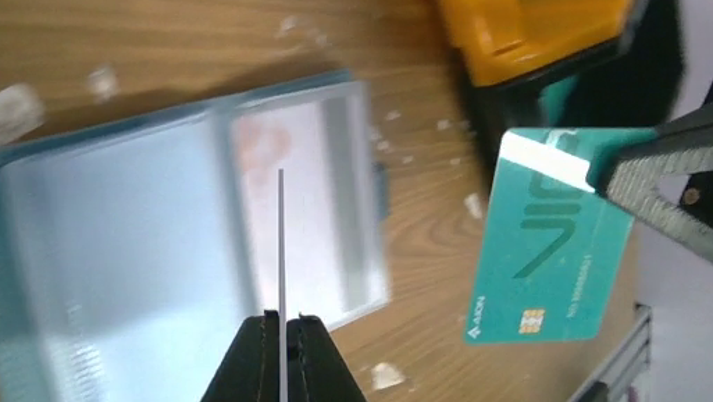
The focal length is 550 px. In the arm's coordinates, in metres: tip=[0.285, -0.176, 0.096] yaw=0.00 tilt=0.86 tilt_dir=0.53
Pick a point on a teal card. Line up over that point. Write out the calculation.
Teal card: at (555, 238)
Spot straight below the gripper: (88, 273)
Gap right in the picture ≈ 0.134 m
Gap up in the picture ≈ -0.001 m
Picture right, in the arm's axes = (cos(yaw), sin(yaw)) = (cos(0.00), sin(0.00)) = (1.000, 0.000)
Picture up, in the arm's axes = (-sin(yaw), cos(yaw)) = (0.000, 1.000)
Move = gap right · picture right + gap up · picture up = 0.134 · (1.000, 0.000) + (-0.001) · (0.000, 1.000) = (0.134, -0.001) m
New position = tip + move = (0.285, -0.176) + (0.134, -0.001) = (0.419, -0.177) m
Length of the move = √(0.134² + (-0.001)²) = 0.134 m
Lined up before moving (within 0.02 m)? 0.134 ≥ 0.02, so no
